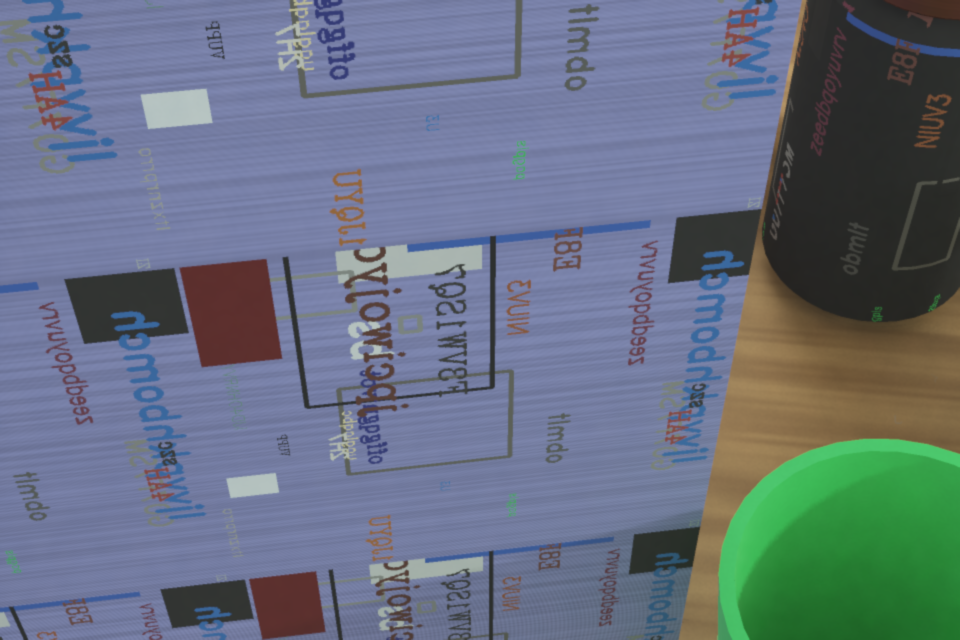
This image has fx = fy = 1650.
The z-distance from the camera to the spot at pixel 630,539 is 333mm.
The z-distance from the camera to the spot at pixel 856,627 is 376mm.
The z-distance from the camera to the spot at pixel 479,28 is 222mm.
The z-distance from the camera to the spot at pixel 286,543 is 317mm.
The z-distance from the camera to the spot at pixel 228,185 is 239mm.
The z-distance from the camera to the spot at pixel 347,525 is 315mm.
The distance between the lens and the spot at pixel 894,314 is 474mm.
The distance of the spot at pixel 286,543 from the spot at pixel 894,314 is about 226mm.
